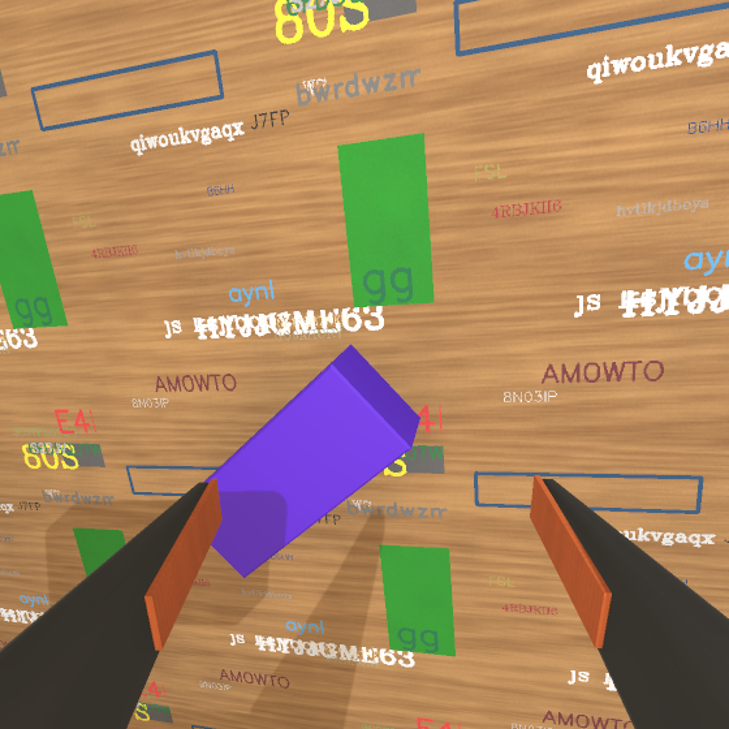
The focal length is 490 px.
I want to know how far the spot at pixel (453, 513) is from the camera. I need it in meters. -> 0.198 m.
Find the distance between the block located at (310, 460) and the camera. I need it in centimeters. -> 17.3 cm.
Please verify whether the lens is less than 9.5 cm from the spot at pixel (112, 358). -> No.
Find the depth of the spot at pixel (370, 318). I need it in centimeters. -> 18.3 cm.
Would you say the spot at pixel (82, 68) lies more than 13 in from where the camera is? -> No.
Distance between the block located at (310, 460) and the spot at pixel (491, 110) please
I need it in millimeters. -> 130 mm.
